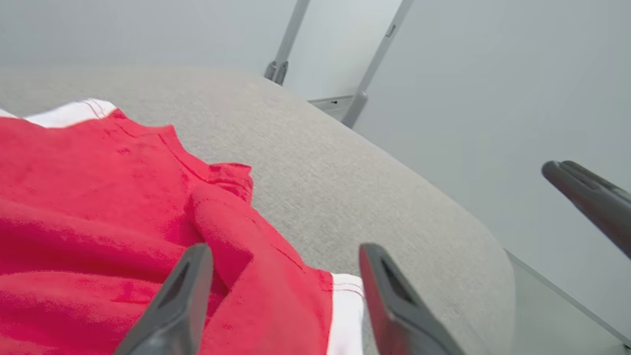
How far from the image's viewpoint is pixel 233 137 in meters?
0.399

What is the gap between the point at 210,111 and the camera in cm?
43.3

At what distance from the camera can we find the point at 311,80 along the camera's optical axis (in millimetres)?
1498

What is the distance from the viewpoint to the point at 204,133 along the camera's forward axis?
37.4 centimetres

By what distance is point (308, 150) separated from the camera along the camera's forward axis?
469 mm

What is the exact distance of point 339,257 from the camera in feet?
0.986

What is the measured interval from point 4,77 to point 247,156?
21.2 cm

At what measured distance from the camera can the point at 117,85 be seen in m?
0.376

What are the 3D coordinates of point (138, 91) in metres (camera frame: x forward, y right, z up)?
(0.390, -0.183, 0.089)

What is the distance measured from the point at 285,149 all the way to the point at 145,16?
53.6 centimetres

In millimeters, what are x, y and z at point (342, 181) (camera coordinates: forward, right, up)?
(436, 32, -5)

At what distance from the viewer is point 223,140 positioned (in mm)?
379

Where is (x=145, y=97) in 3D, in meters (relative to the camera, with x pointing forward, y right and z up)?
(0.384, -0.172, 0.082)

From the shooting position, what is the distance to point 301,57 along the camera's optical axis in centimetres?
136.0
